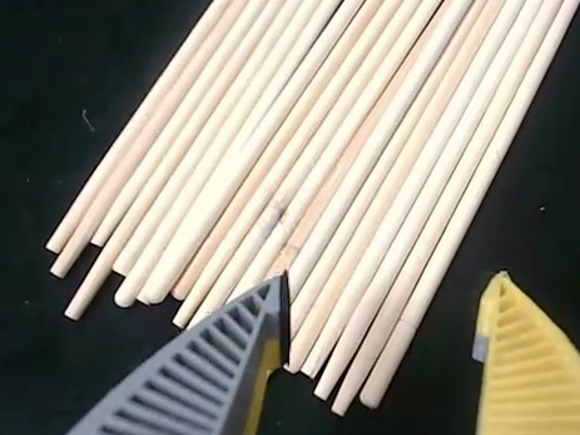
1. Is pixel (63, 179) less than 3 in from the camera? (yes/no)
No.
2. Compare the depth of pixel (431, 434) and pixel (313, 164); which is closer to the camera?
Pixel (431, 434).
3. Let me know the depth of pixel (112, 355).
Approx. 6.3 in.
